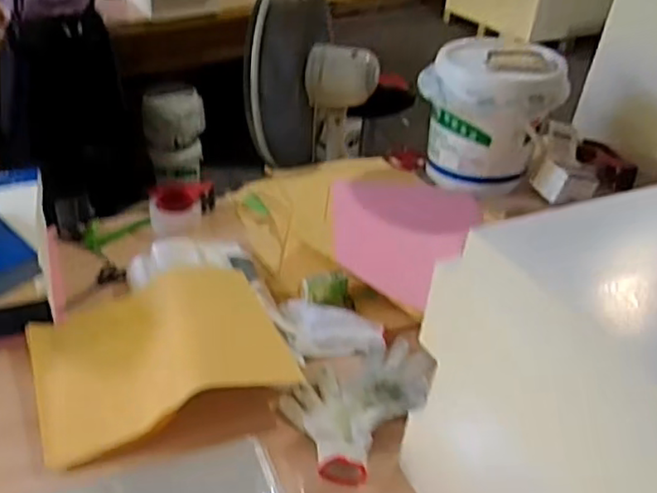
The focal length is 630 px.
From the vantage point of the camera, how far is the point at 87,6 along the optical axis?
208.8cm

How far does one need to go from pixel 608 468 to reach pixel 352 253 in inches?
29.21

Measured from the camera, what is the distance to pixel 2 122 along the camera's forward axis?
216.6 cm

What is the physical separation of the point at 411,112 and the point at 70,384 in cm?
204.2

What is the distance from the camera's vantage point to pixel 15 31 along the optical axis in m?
2.042

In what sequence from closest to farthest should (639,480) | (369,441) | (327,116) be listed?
(639,480)
(369,441)
(327,116)

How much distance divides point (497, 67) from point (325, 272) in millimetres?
615

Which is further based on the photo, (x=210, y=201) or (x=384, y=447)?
(x=210, y=201)

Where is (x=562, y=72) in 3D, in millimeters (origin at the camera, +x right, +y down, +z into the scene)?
(443, -332, 1373)

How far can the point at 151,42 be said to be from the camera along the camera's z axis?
95.73 inches

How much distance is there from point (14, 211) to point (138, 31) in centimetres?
159.6

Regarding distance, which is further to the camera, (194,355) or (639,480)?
(194,355)

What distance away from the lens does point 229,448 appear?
2.629ft

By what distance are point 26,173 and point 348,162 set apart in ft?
2.285

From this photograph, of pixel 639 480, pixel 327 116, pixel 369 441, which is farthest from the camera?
pixel 327 116

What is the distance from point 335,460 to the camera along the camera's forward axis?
2.542ft

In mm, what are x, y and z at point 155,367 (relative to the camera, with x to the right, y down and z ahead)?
(-248, 171, 849)

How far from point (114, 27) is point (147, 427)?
1952 millimetres

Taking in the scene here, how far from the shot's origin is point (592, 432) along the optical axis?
0.529 m

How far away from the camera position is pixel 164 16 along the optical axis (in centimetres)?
247.8

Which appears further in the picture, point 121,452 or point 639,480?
point 121,452

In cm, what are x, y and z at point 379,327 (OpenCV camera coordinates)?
(7.4, 13.1, 101.1)

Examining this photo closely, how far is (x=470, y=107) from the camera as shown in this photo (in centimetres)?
131.5
